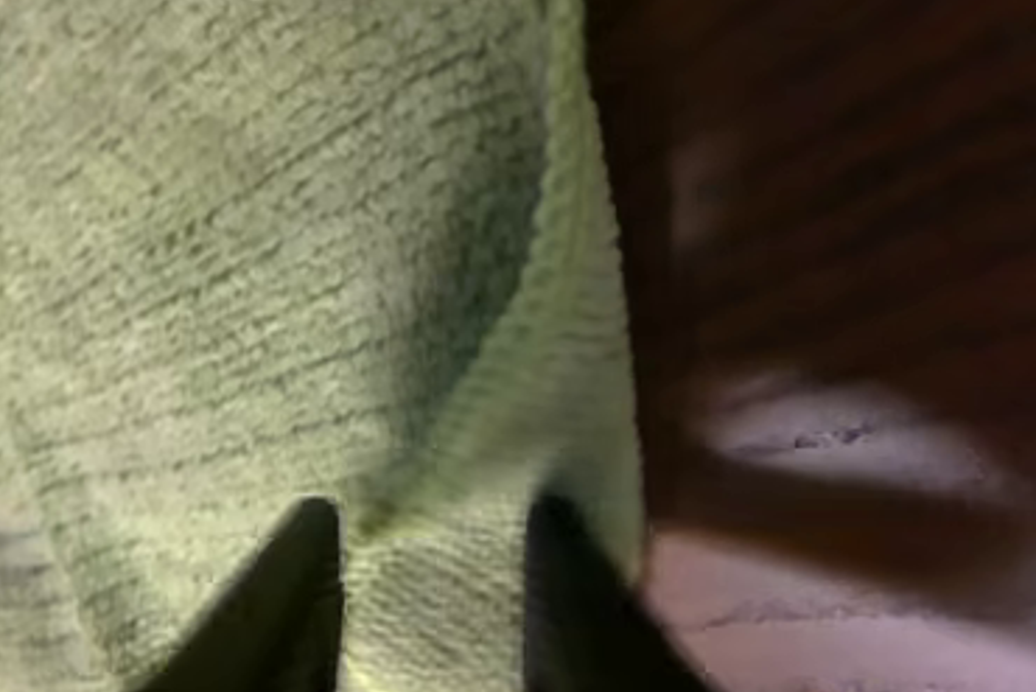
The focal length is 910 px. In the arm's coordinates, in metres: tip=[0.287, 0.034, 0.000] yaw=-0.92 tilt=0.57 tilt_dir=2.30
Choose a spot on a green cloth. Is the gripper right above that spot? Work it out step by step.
Green cloth: at (158, 152)
Where the gripper would land: (468, 516)
Error right in the picture: about -0.048 m
Error up in the picture: about 0.031 m
Picture right, in the arm's axes = (cos(yaw), sin(yaw)) = (cos(-0.92), sin(-0.92)) = (0.606, -0.796)
Picture up, in the arm's axes = (-sin(yaw), cos(yaw)) = (0.796, 0.606)
Move = error right * picture right + error up * picture up = -0.048 * (0.606, -0.796) + 0.031 * (0.796, 0.606) = (-0.004, 0.057) m
New position = tip + move = (0.287, 0.034) + (-0.004, 0.057) = (0.283, 0.091) m
Distance to move = sqrt((-0.004)^2 + 0.057^2) = 0.057 m
Lined up (within 0.02 m)? 0.057 >= 0.02, so no
